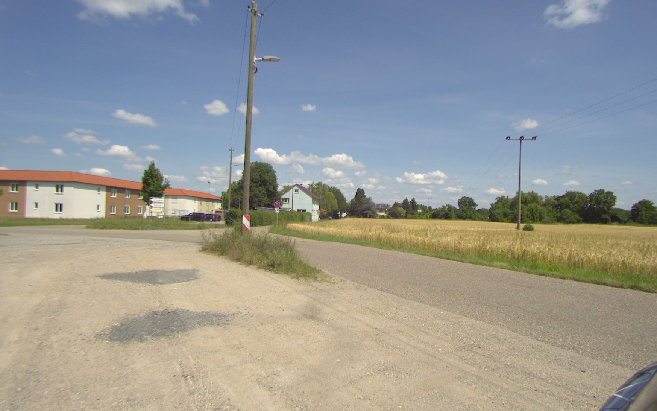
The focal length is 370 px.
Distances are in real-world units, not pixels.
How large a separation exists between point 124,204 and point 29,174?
565 inches

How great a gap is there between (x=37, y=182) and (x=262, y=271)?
6335cm

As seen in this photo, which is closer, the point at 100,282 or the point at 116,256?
the point at 100,282

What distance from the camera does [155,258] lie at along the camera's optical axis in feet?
36.5

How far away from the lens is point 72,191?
182ft

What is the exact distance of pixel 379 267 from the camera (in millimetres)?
9499

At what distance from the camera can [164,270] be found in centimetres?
884

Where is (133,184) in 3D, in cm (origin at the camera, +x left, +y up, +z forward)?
(3792, 378, 7215)

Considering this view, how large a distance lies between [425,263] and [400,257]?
1369 mm

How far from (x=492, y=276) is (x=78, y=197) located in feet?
210

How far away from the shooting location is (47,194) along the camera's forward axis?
183 ft

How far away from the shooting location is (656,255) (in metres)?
9.03

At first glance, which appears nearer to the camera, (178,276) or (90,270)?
(178,276)

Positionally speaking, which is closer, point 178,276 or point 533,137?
point 178,276

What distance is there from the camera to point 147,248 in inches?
573

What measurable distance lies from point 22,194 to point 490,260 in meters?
68.0

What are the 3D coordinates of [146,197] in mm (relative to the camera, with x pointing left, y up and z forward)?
(18274, 755, 37273)

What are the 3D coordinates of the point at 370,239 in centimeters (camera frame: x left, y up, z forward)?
(-223, -171, 1959)

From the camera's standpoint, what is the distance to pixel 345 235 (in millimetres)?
21256

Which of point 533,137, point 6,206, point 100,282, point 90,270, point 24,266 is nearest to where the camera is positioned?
point 100,282

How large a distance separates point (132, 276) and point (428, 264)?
7.17 meters

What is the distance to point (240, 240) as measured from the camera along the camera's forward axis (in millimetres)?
10455

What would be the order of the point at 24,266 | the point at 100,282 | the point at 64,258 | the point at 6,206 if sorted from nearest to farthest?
the point at 100,282 < the point at 24,266 < the point at 64,258 < the point at 6,206
